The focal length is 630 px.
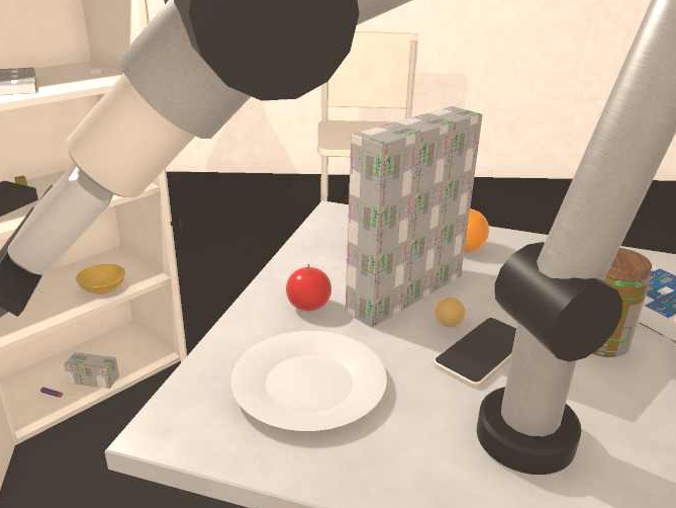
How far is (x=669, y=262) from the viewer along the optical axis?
1.065 metres

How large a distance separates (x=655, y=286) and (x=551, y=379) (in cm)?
42.1

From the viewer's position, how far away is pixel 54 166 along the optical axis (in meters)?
1.835

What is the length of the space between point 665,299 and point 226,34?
82.1cm

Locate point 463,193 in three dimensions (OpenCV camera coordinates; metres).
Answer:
(0.184, -0.088, 0.921)

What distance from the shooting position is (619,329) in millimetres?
798

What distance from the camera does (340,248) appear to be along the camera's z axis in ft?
3.554

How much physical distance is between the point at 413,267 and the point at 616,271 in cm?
26.9

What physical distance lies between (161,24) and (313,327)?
598 mm

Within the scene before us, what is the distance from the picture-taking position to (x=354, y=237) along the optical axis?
841 millimetres

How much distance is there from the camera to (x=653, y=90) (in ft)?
1.650

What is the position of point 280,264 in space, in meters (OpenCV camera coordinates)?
(-0.093, 0.017, 1.029)

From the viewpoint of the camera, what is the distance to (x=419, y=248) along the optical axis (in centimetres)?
89.0

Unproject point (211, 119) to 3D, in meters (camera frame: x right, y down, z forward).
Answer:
(-0.067, -0.071, 0.339)

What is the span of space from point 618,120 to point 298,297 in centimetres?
48.9

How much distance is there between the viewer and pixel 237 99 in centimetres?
33.8

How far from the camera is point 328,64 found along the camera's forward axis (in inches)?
12.51

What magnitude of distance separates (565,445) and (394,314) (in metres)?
0.326
